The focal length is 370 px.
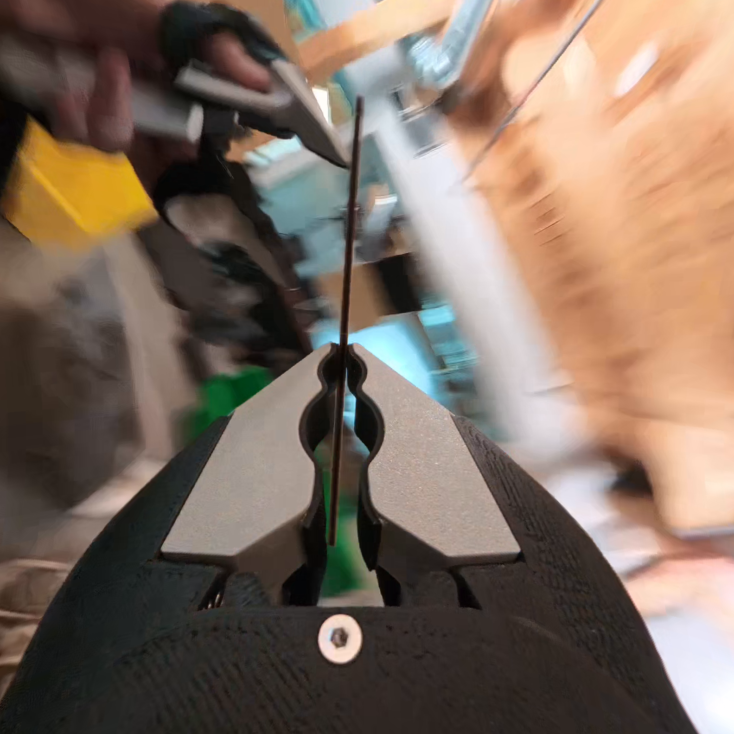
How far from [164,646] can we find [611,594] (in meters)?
0.066

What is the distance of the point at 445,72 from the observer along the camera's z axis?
115.83 inches

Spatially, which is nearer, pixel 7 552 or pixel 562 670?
pixel 562 670

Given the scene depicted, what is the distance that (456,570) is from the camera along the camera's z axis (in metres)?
0.062

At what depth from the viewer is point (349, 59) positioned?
2.829m

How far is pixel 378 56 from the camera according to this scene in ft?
13.053

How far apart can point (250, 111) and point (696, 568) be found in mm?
4339

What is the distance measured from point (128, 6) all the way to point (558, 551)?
25.3cm

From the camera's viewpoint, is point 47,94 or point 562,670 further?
point 47,94

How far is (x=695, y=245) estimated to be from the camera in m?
2.673

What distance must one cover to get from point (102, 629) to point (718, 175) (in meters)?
3.339

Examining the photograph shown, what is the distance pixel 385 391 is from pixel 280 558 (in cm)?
5.3

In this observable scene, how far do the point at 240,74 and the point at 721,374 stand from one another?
3.771 metres

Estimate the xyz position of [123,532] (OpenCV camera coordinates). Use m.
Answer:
(-0.045, 0.031, 0.064)

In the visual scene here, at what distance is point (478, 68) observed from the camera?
374.4 cm

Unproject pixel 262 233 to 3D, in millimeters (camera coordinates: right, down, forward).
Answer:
(-65, -80, 227)

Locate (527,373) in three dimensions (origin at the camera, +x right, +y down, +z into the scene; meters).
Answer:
(1.799, 0.105, 4.391)

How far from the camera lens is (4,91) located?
0.173 meters

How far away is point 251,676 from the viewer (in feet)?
0.145

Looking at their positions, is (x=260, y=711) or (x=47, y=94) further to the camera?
(x=47, y=94)

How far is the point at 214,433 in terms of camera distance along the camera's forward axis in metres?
0.088
